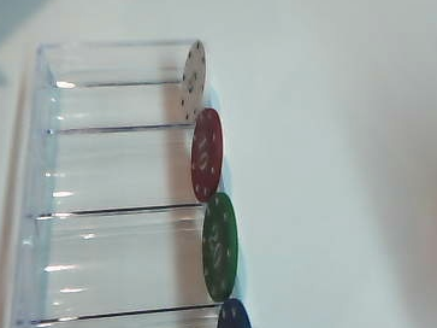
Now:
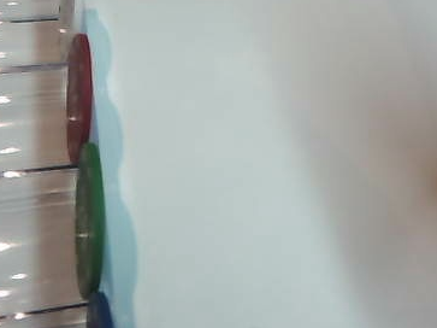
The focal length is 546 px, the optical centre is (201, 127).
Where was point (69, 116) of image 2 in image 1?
[195, 165]
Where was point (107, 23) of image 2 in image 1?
[216, 86]
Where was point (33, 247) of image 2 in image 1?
[172, 261]
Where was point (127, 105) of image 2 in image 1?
[233, 155]
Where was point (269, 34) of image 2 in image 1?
[343, 99]
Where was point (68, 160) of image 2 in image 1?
[195, 199]
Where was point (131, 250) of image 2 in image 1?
[241, 268]
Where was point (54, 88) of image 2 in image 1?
[179, 139]
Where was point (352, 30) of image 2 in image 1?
[411, 97]
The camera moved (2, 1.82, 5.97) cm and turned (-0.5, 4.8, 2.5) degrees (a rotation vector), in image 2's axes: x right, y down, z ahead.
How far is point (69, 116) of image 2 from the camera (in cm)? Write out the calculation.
Same point in image 1: (195, 165)
Lens distortion: small
With the camera's turn undone = (195, 165) rotated by (0.5, -4.8, -2.5) degrees = (151, 162)
Shift in x = 151 − 69 = 82 px
Pixels from centre = 151 − 201 = -50 px
Depth = (focal length × move right − pixels from centre × move ahead) / shift = (546 × 2 − (-50) × 5.97) / 82 = (1092 − (-298.5)) / 82 = 1390.5 / 82 = 17.0 cm
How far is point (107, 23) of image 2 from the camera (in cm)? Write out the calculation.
Same point in image 1: (216, 86)
Lens distortion: small
With the camera's turn undone = (216, 86) rotated by (0.5, -4.8, -2.5) degrees = (168, 82)
Shift in x = 168 − 107 = 61 px
Pixels from centre = 168 − 201 = -33 px
Depth = (focal length × move right − pixels from centre × move ahead) / shift = (546 × 2 − (-33) × 5.97) / 61 = (1092 − (-197.01)) / 61 = 1289.01 / 61 = 21.1 cm
